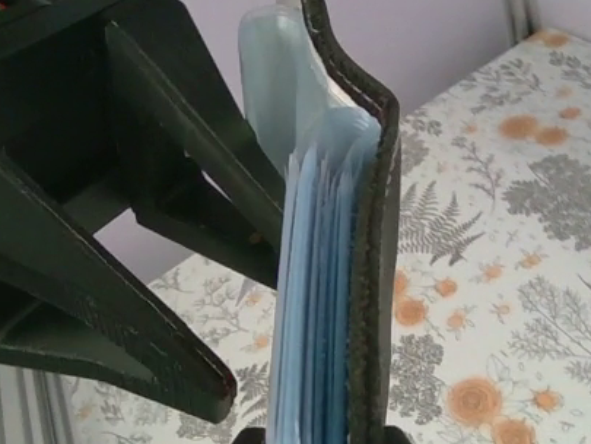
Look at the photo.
1. Going by depth from the camera, is the spot at pixel (280, 380) the nearer one relative to the spot at pixel (18, 329)? Return a boolean.
true
2. Going by depth from the camera, is the spot at pixel (126, 282) the nearer one relative to the spot at pixel (190, 263)? Return a boolean.
true
3. Going by depth from the camera, is the spot at pixel (361, 2) the nearer one relative to the spot at pixel (470, 241)? Return a boolean.
false
4. What's the depth to the spot at pixel (302, 247)? I need it in centimetres. Tell me briefly.
Somewhere near 8.6 cm.
